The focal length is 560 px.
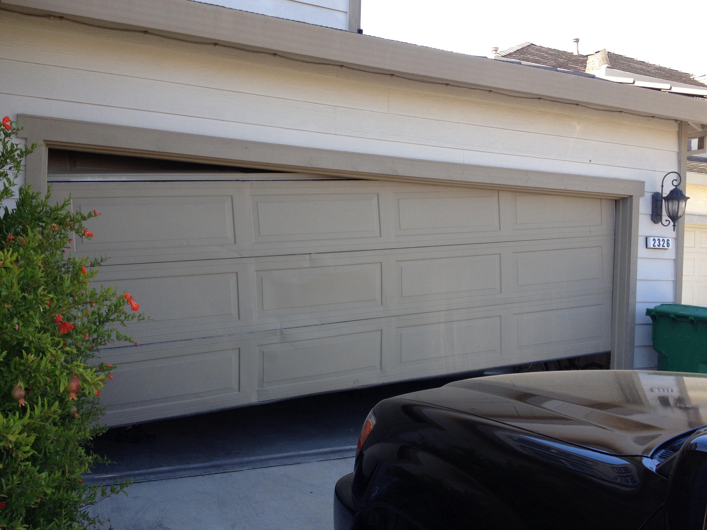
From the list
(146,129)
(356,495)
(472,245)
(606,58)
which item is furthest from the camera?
(606,58)

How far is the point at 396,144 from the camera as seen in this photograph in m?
5.00

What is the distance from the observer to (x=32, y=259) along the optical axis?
201cm

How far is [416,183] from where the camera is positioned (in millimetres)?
5215

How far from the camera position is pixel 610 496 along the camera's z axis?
58.4 inches

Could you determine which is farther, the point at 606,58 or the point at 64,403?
the point at 606,58

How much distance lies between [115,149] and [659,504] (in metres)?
3.74

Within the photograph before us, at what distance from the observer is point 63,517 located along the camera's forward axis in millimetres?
2129

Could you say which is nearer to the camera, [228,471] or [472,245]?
[228,471]

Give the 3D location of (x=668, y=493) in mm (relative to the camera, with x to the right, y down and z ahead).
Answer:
(785, 569, 1396)

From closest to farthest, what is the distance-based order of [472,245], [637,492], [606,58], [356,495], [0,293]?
1. [637,492]
2. [0,293]
3. [356,495]
4. [472,245]
5. [606,58]

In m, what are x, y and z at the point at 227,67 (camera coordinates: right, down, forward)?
(-0.96, -1.50, 4.27)

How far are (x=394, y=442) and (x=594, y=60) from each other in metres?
14.3

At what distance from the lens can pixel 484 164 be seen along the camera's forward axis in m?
5.45

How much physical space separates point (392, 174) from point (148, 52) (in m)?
2.16

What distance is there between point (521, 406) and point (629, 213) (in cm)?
504

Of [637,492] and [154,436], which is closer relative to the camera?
[637,492]

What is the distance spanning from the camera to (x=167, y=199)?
13.9 feet

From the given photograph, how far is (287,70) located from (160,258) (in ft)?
5.84

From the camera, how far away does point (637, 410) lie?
6.36ft

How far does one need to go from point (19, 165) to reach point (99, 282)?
148cm

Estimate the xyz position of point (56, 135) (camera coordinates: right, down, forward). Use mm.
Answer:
(-1950, -848, 3686)

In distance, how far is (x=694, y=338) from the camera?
575 centimetres
